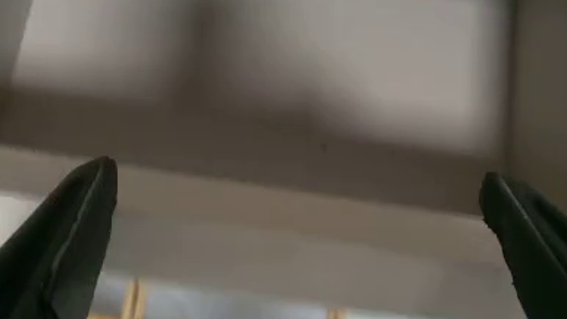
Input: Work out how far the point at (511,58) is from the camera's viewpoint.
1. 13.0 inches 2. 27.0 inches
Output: 1. 13.0 inches
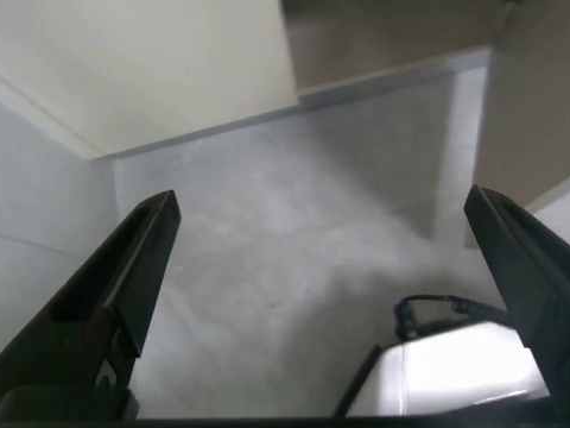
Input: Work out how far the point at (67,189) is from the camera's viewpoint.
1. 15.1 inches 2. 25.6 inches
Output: 2. 25.6 inches
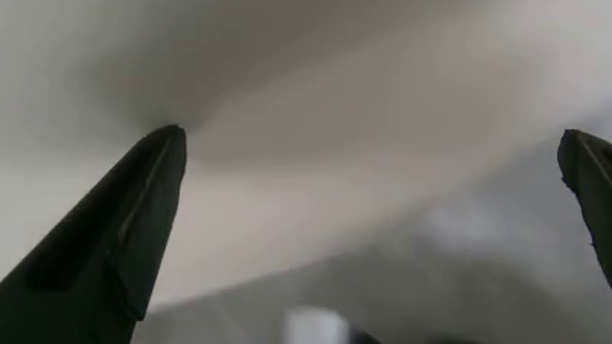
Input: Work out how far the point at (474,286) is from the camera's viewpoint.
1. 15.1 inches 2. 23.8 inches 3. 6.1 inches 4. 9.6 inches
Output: 2. 23.8 inches
